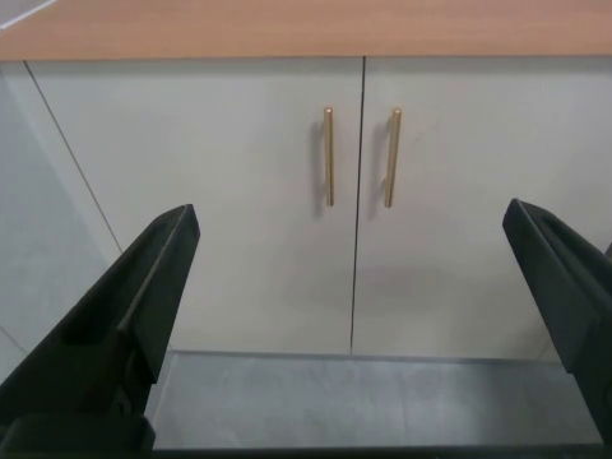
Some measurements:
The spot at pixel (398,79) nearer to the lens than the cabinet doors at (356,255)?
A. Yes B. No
A.
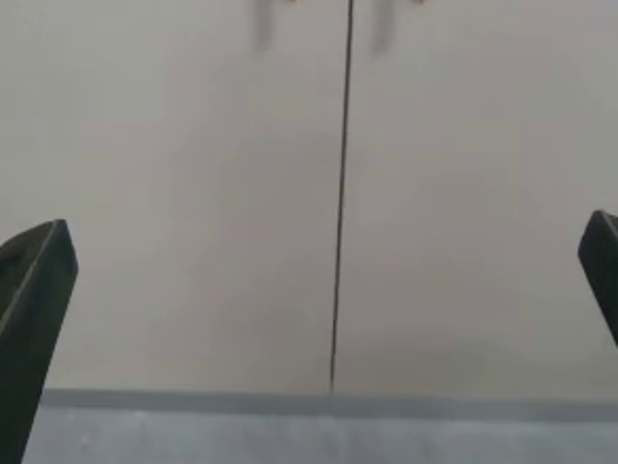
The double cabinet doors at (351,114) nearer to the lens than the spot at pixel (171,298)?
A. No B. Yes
B.
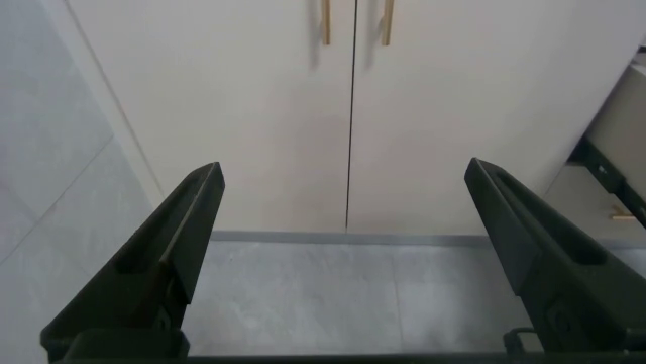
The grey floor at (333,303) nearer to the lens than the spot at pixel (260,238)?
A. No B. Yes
B.
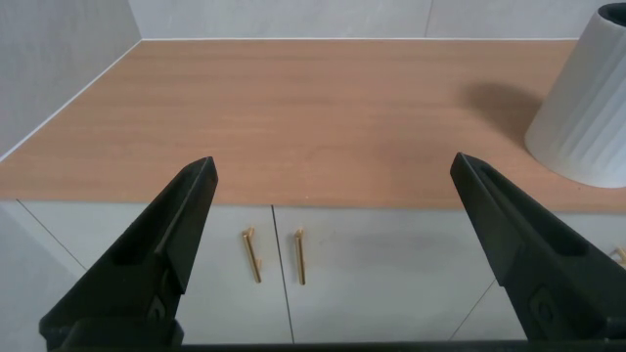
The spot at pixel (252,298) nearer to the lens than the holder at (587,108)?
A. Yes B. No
B.
